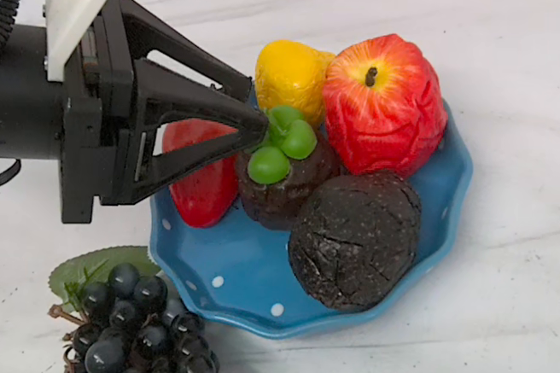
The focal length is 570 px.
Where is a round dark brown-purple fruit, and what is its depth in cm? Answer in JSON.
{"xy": [354, 239], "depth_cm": 26.6}
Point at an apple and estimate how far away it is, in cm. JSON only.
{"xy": [383, 93], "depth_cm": 29.8}
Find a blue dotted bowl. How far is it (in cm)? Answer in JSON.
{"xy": [224, 264], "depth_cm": 34.9}
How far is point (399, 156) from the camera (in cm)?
30.6
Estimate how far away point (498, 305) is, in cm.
29.4
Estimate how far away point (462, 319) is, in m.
0.296
